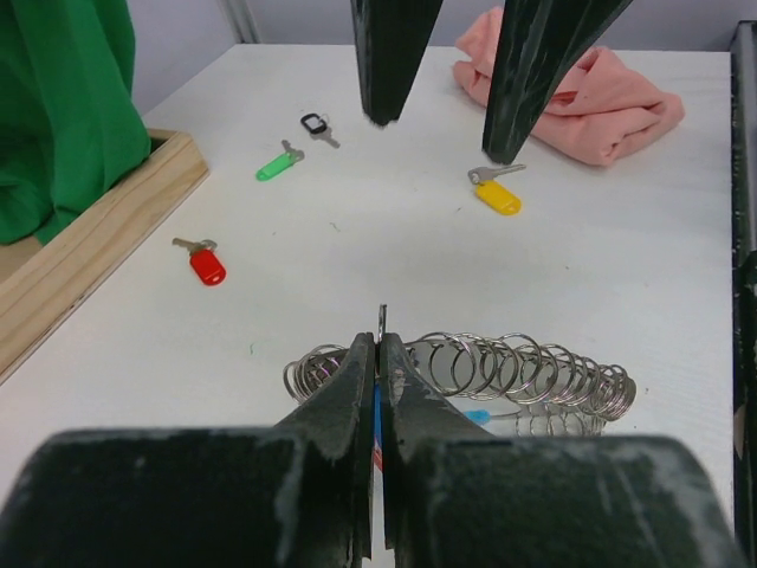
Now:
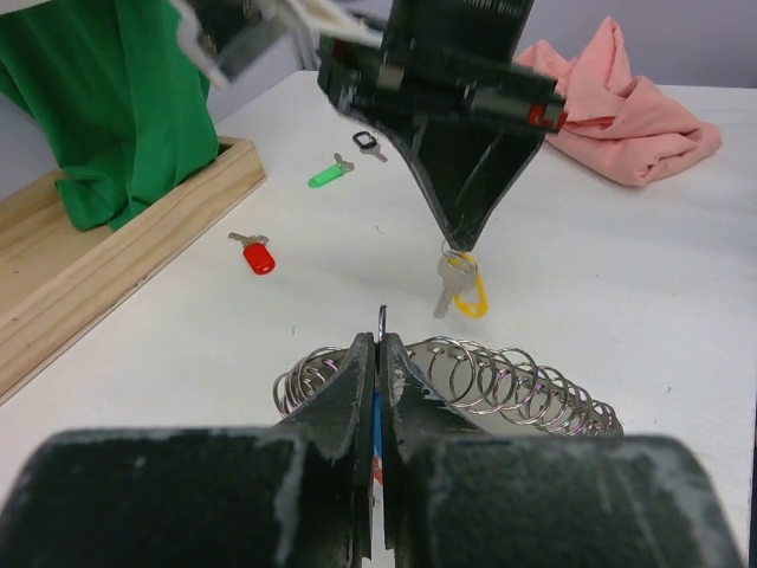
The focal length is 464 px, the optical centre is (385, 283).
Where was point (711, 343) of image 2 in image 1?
[687, 335]
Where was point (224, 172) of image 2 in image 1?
[161, 170]
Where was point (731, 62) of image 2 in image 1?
[687, 24]
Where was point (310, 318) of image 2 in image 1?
[269, 333]
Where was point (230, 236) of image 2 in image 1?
[174, 242]
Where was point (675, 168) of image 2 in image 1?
[639, 144]
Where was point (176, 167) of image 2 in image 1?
[104, 169]
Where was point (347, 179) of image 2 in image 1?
[297, 169]
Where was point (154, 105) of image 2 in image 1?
[69, 100]
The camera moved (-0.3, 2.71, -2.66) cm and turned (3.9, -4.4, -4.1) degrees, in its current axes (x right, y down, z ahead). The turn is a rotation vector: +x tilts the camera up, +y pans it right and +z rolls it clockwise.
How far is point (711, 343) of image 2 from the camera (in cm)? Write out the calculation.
Same point in image 1: (687, 335)
Lens distortion: small
Corrected for the turn = (687, 335) rotated by (-3.9, 4.4, 4.1) degrees = (739, 395)
Parallax in y = 395 - 343 = 52 px
Pixels from centre = 395 - 283 = 112 px
Depth = (focal length * move down - pixels from centre * move ahead) / parallax = (464 * 2.71 - 112 * (-2.66)) / 52 = (1257.44 - (-297.92)) / 52 = 1555.36 / 52 = 29.9 cm
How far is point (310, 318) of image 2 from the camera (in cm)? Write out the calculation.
Same point in image 1: (269, 333)
Lens distortion: small
Corrected for the turn = (269, 333) rotated by (-3.9, 4.4, 4.1) degrees = (301, 357)
Parallax in y = 357 - 318 = 39 px
Pixels from centre = 357 - 283 = 74 px
Depth = (focal length * move down - pixels from centre * move ahead) / parallax = (464 * 2.71 - 74 * (-2.66)) / 39 = (1257.44 - (-196.84)) / 39 = 1454.28 / 39 = 37.3 cm
